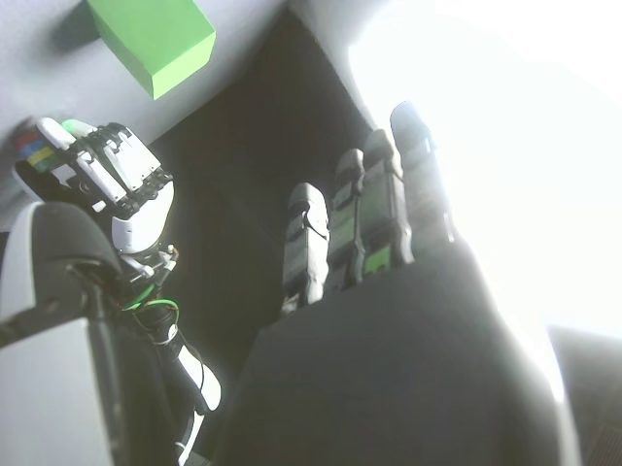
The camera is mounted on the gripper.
Query: Farther one, the spot at pixel column 180, row 52 or the spot at pixel column 243, row 140?
Result: The spot at pixel column 243, row 140 is deeper.
Query: Report the depth value at the spot at pixel column 257, row 196. I need it in cm. Round it.
Result: I'd say 92 cm.
Query: Please compute the straight-line distance between the spot at pixel column 243, row 140 and the spot at pixel column 228, row 136. I need it in cm. Round it.
Result: Best guess: 4 cm.
Query: From where the camera stands, is the spot at pixel column 189, row 45 or the spot at pixel column 228, row 136 closer?
Result: That's the spot at pixel column 189, row 45.
Query: Depth to the spot at pixel column 244, row 233, please. I need it in cm. Round it.
Result: Its depth is about 93 cm.
Query: What's the distance to the spot at pixel column 185, row 165 from the camera position? I need it in cm. Round it.
Result: Depth: 89 cm.
Query: Distance from the spot at pixel column 244, row 233 to the spot at pixel column 180, row 52? I need it in cm. Round it.
Result: That's roughly 70 cm.
